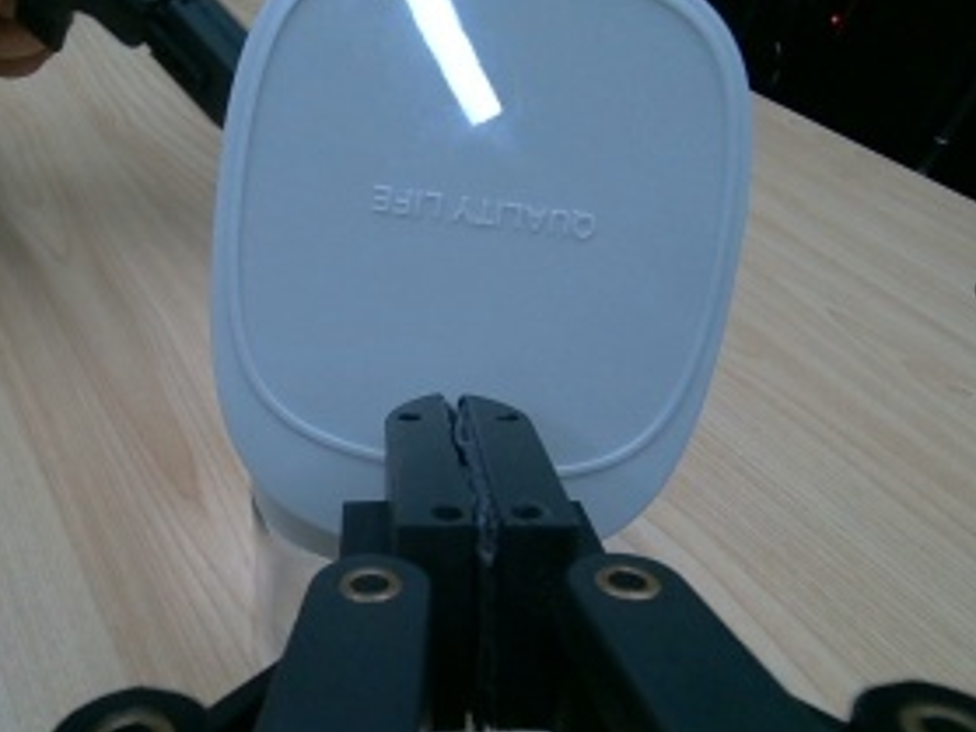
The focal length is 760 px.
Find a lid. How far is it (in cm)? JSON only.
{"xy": [488, 232], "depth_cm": 12.3}
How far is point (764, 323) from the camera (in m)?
0.338
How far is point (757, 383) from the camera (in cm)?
30.9
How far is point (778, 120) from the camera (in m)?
0.501
